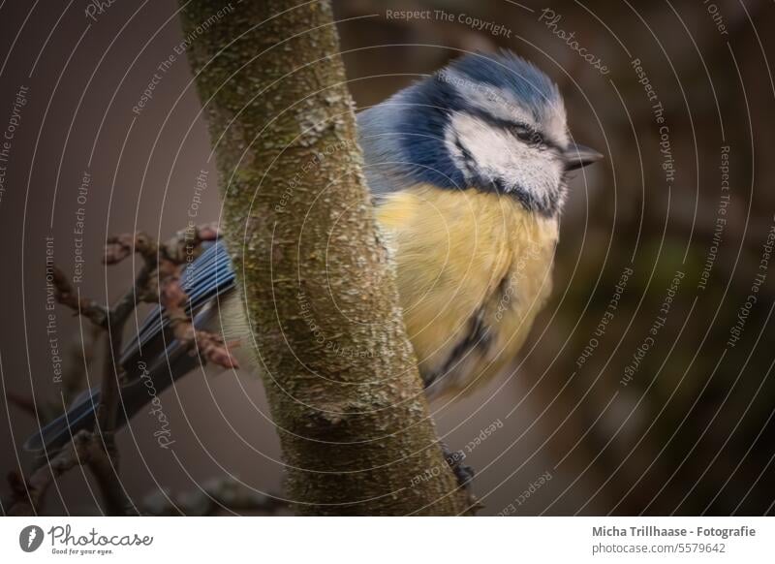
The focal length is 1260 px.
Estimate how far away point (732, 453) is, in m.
0.232
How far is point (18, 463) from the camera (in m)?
0.214
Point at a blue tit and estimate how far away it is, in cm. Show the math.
Location: (433, 227)
Opposite edges: (30, 448), (569, 138)
Size in pixels = sqrt((569 - 30)**2 + (448 - 138)**2) = 622 px
Actual size ~ 10.8 cm
Depth = focal length * actual size / size in pixels = 1260 * 10.8 / 622 = 21.9 cm
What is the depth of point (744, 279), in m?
0.229
